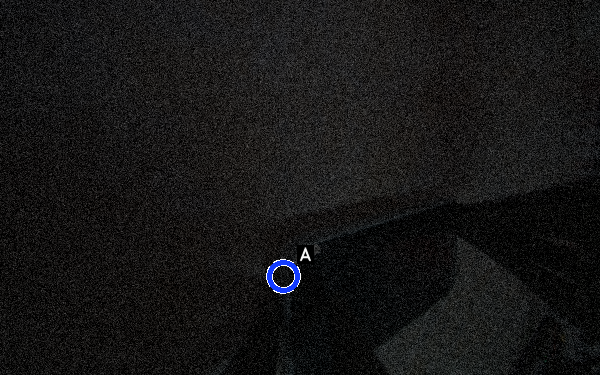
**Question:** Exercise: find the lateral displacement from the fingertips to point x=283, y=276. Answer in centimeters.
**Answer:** left by 0.8

